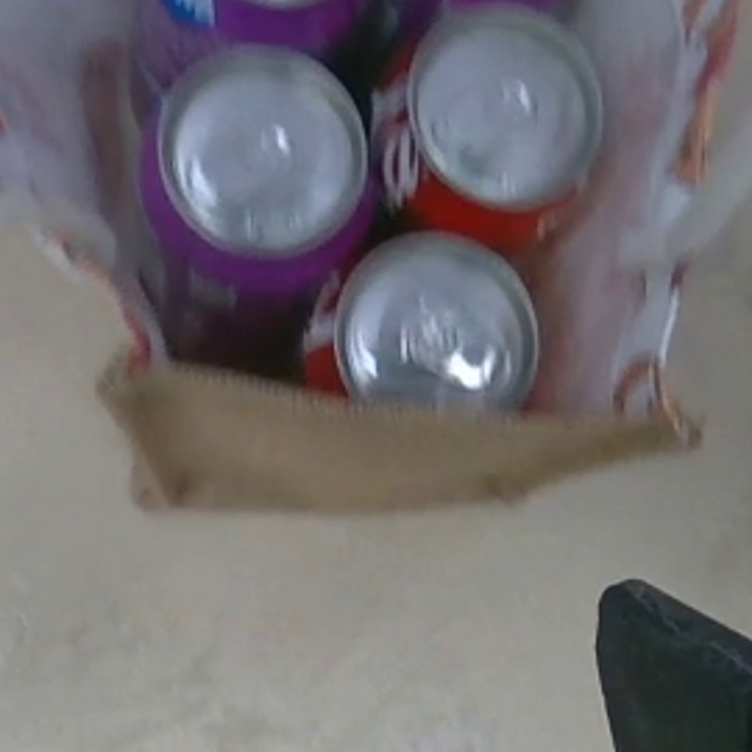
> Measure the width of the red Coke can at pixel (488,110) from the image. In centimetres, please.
My estimate is 6.1 centimetres.
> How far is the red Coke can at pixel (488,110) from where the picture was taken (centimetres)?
Approximately 28.9 centimetres.
